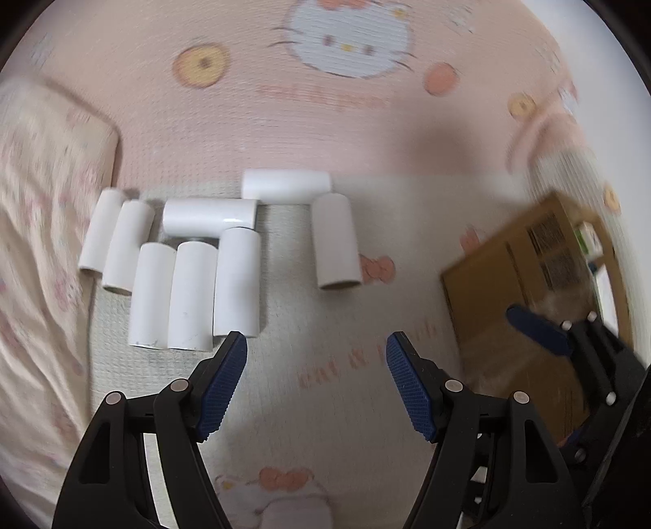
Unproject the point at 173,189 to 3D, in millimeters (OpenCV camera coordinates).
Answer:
(-181, -100, 257)

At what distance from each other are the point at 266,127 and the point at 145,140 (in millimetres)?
160

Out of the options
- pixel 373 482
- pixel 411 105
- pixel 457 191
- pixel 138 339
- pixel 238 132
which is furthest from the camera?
pixel 457 191

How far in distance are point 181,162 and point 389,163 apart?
29.8 cm

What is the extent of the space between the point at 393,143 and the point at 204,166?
281 millimetres

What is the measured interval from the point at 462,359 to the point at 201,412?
0.286 metres

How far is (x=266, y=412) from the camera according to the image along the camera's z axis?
206mm

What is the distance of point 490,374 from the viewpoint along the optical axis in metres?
0.207

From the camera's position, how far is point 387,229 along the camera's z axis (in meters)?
0.312

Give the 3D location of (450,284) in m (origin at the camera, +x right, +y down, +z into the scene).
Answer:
(0.153, 0.016, 0.267)

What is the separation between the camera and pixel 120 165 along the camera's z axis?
0.222 m

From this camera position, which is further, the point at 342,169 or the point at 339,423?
the point at 342,169

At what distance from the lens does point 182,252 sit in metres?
0.209

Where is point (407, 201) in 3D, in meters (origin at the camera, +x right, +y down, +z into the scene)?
(0.125, -0.101, 0.338)

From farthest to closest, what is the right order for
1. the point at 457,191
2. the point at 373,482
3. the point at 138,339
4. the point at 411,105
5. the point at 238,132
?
the point at 457,191 > the point at 411,105 > the point at 238,132 > the point at 373,482 > the point at 138,339

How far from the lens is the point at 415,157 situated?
36.3cm

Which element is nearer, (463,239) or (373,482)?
(373,482)

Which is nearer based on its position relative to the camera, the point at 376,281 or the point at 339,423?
the point at 339,423

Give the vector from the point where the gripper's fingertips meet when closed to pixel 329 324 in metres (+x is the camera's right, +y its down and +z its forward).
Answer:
(0.009, 0.020, 0.122)

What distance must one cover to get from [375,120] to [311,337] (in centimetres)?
31.5

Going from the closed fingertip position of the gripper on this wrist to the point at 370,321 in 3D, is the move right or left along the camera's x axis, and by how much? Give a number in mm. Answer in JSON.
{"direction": "right", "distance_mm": 54}

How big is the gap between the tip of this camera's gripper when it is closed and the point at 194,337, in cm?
12.1

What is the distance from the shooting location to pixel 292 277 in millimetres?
262

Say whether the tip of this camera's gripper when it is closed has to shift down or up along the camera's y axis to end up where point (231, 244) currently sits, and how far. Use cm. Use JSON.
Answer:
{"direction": "up", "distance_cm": 6.0}

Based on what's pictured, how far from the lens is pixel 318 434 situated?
20.8 centimetres

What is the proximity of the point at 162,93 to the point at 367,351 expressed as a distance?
373 millimetres

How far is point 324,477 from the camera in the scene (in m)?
0.189
